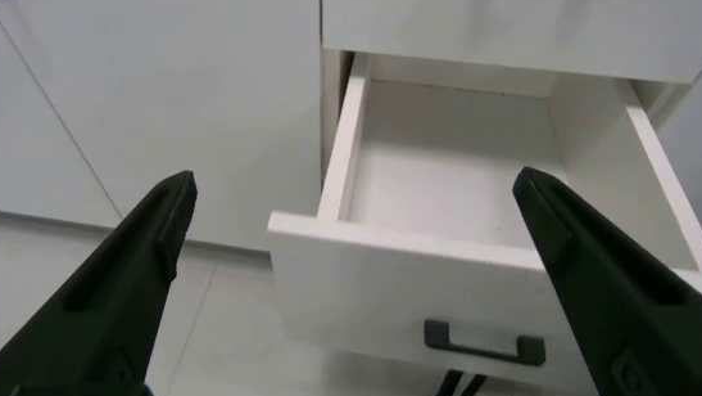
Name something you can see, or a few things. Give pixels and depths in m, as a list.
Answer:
- white drawer (484,230): 0.530 m

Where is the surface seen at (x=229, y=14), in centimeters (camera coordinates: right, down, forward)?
(-12.9, -19.3, 44.6)

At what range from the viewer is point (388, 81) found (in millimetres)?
701

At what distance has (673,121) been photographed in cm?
47.8

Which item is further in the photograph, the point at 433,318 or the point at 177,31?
the point at 177,31

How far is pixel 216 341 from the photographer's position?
0.761 metres

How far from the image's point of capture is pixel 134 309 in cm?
8.3

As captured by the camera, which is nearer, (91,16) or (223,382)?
(91,16)

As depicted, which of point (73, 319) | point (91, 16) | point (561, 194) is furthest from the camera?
point (91, 16)

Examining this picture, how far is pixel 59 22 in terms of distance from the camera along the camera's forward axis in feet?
1.568

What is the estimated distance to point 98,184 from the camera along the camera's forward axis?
696mm

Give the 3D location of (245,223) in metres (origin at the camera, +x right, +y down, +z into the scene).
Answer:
(-0.180, 0.043, 0.715)

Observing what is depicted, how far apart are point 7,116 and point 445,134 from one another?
65.2cm

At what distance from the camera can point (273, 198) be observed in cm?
65.8

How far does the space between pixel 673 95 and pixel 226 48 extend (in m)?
0.479

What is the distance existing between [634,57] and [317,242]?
366mm

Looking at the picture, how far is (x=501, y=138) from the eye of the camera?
2.090 feet

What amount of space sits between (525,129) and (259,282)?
55.3 cm
